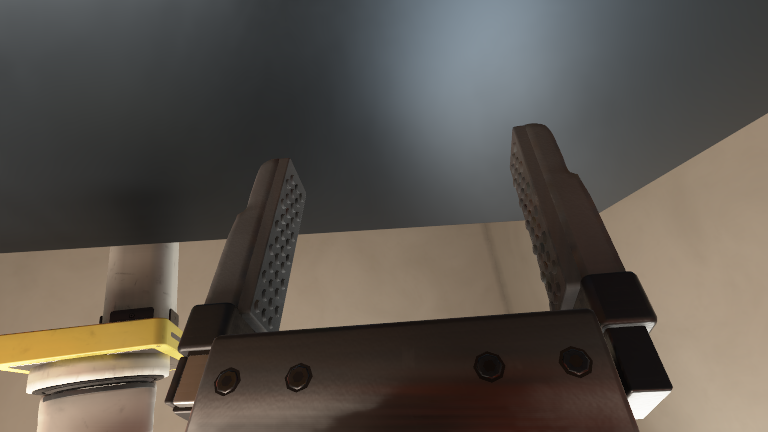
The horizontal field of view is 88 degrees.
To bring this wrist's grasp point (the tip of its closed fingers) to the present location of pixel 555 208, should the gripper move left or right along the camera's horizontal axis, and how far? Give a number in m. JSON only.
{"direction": "right", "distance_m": 0.035}

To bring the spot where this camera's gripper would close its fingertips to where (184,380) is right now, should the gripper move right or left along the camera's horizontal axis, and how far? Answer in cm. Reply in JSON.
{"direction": "left", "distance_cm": 4.5}

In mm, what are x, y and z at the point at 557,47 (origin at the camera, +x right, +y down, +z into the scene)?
(154, -149, 355)

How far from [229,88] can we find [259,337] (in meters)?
0.31

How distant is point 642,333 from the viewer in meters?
0.07

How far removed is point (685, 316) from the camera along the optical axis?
5.316ft

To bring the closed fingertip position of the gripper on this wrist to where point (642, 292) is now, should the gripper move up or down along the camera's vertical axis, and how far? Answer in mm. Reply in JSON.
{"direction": "down", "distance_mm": 32}

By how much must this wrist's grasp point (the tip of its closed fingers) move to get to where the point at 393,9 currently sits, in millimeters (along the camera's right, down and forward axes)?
(2, -133, 162)

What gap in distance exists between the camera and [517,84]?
0.39m

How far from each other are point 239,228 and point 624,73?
1.429ft

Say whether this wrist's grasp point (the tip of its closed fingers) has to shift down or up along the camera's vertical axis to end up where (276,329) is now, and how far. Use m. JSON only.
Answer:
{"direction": "down", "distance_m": 0.047}

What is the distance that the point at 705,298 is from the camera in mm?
1543

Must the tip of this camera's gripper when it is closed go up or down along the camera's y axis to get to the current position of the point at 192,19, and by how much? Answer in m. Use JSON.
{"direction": "up", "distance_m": 0.116}

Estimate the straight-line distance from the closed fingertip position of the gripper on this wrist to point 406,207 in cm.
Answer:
49.7

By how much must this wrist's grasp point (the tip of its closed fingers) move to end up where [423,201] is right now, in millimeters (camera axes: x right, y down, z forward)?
(55, -5, 486)

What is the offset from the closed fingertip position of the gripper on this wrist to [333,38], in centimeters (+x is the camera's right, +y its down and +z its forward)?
(-4.4, -11.8, 17.7)

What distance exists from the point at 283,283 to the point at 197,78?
0.27m

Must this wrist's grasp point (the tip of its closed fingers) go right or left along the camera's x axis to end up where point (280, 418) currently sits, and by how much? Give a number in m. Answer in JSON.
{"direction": "left", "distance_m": 0.022}

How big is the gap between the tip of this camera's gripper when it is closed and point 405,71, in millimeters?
248

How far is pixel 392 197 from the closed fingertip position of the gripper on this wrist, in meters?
0.45
